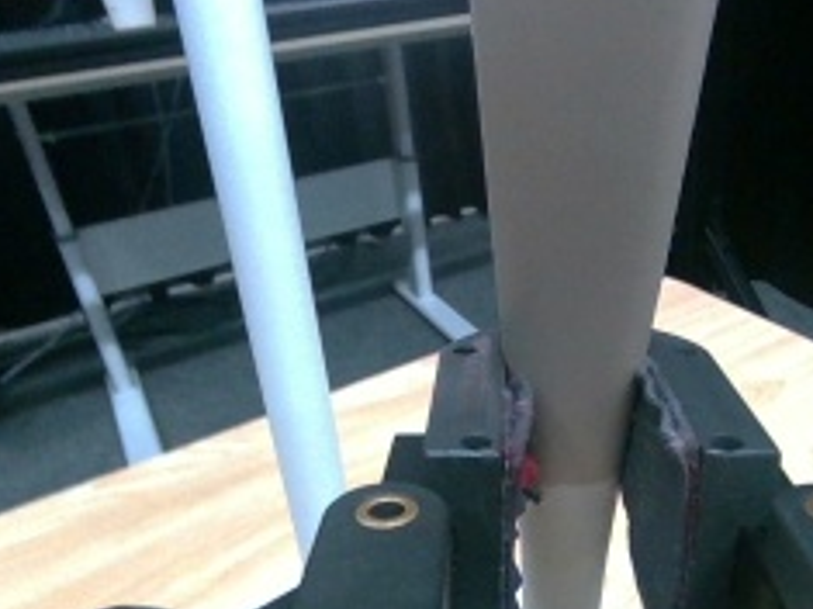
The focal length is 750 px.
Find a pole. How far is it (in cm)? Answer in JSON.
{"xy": [257, 216], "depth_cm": 19.1}
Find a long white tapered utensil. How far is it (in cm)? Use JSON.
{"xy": [589, 216], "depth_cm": 7.5}
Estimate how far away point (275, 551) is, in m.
0.415
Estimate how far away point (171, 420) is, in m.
1.599
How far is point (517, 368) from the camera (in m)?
0.091
